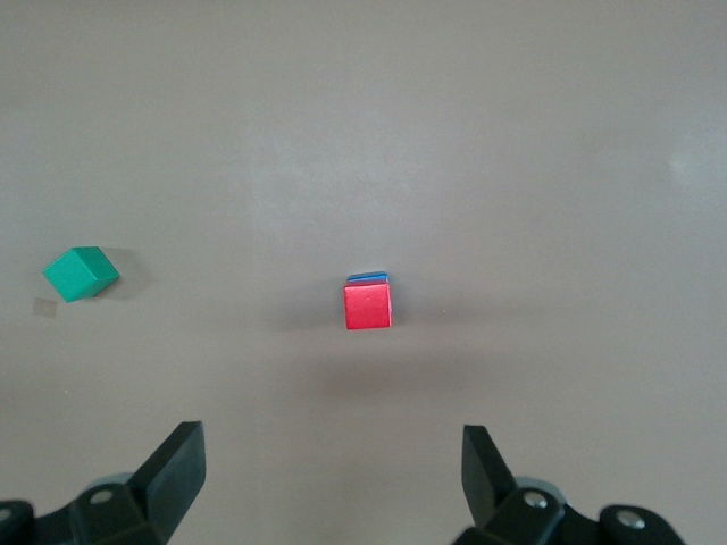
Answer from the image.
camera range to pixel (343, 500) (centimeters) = 61
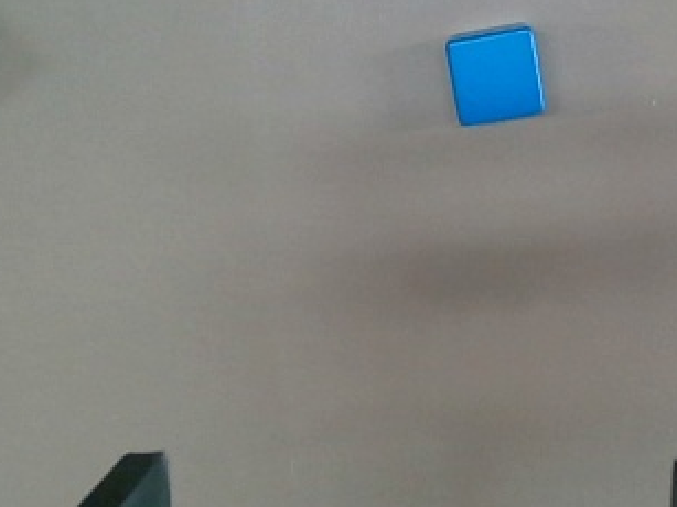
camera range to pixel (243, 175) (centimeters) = 56
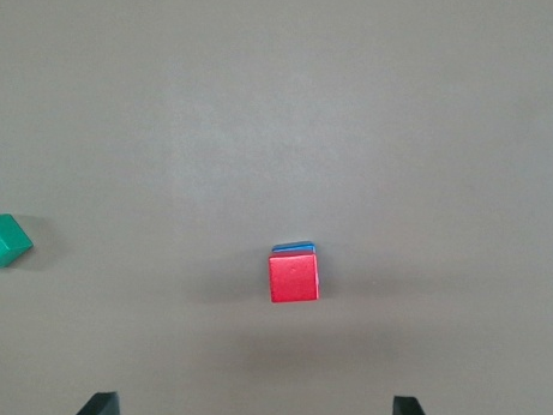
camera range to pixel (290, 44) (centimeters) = 57
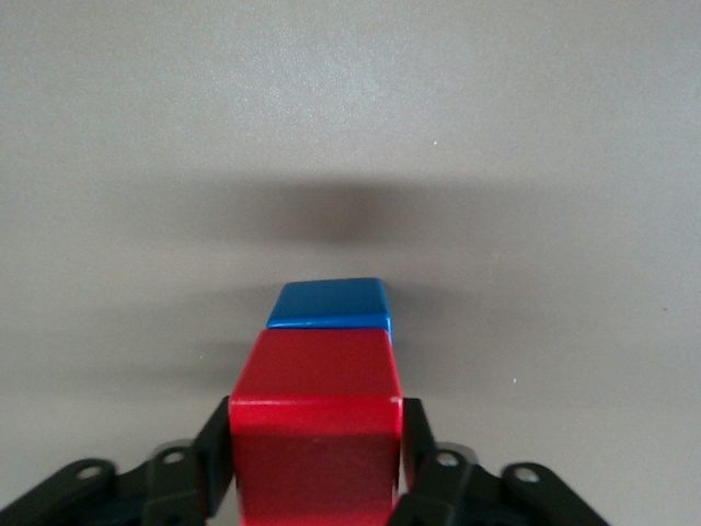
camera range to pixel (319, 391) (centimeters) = 13
